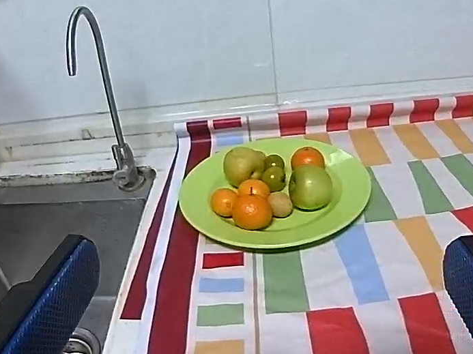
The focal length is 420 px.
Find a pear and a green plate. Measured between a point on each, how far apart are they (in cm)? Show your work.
Pear: pixel (244, 162), depth ≈ 48.6 cm
Green plate: pixel (343, 202), depth ≈ 45.0 cm
Gap in the image plane ≈ 11.8 cm
Depth gap = 48.6 − 45.0 = 3.6 cm
Distance = √(gap in the image plane² + depth gap²) = √(11.8² + 3.6²) = 12.3 cm
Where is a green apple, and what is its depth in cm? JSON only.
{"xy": [312, 185], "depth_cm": 43.6}
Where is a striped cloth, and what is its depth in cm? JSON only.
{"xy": [343, 337], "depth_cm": 29.8}
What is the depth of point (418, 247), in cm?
38.6
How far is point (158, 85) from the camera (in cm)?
61.3
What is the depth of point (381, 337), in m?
0.294
